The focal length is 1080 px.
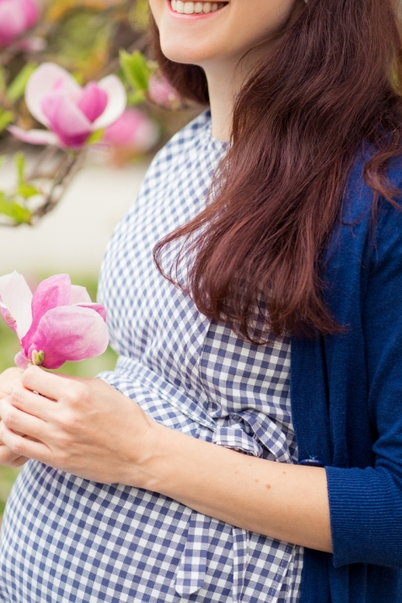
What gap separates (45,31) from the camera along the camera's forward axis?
2522 mm

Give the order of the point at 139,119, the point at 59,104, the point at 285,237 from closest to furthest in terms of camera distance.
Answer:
the point at 285,237
the point at 59,104
the point at 139,119

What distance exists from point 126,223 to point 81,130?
166 millimetres

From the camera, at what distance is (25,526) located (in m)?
1.54

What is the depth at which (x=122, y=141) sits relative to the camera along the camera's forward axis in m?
2.94

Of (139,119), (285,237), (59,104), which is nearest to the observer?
(285,237)

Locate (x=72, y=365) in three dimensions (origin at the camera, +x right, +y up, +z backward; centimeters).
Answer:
(-53, -27, -448)

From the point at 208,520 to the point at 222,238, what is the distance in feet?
1.19

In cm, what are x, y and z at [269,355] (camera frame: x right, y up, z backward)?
(9, -7, -141)

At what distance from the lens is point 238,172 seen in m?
1.41

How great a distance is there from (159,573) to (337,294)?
0.43 metres

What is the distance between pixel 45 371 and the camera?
1.32 m

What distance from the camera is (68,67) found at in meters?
2.55

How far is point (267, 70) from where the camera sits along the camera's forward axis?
1434 mm

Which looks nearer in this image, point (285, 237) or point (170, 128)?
point (285, 237)

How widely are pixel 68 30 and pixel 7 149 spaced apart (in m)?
1.21

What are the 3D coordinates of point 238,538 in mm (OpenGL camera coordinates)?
(48, -302, -1399)

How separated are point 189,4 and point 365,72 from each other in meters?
0.26

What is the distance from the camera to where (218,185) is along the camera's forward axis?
149 centimetres

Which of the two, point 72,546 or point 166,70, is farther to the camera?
point 166,70

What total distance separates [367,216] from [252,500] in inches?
15.0

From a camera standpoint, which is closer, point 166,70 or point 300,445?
point 300,445

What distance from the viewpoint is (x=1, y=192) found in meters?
1.75
